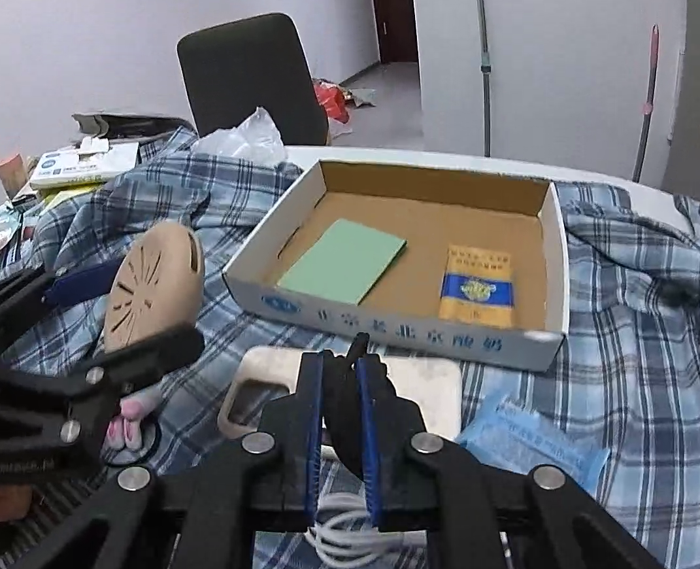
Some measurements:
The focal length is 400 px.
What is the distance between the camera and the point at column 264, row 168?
43 cm

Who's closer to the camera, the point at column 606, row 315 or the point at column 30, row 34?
The point at column 606, row 315

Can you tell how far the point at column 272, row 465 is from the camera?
7 cm

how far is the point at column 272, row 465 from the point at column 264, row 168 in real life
40 cm

